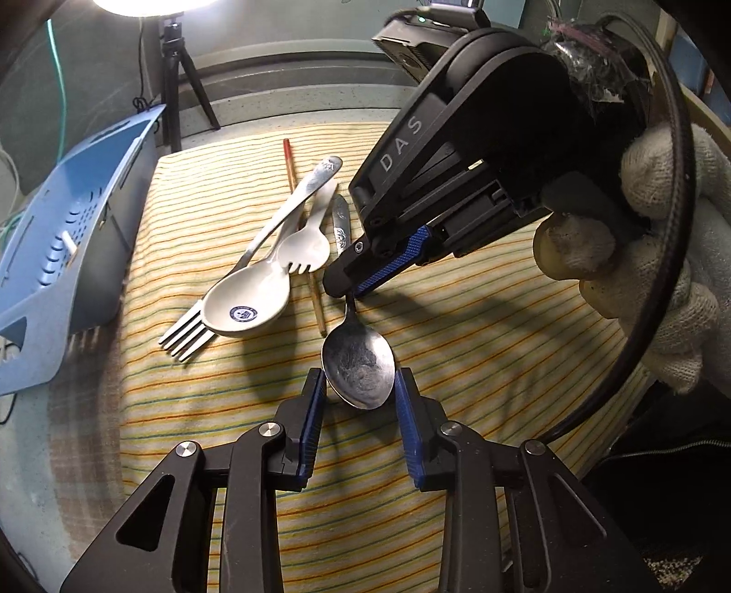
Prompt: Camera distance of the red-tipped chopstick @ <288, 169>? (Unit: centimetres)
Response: 22.5 cm

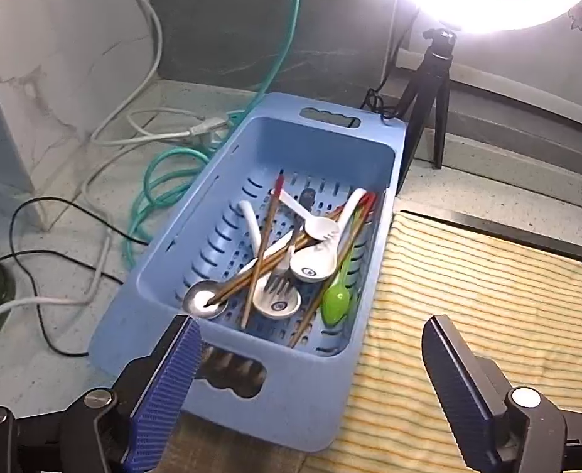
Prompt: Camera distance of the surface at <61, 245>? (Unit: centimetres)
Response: 40.0 cm

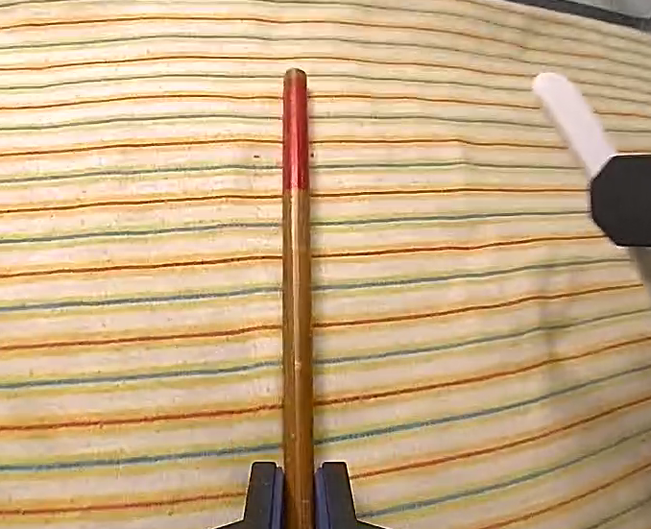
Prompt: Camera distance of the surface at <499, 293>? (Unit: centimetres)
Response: 15.9 cm

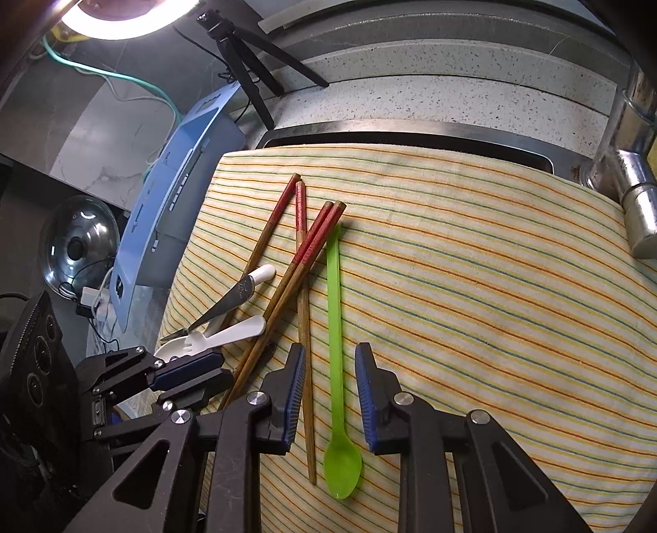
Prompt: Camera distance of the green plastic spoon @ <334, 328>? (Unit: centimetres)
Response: 14.8 cm

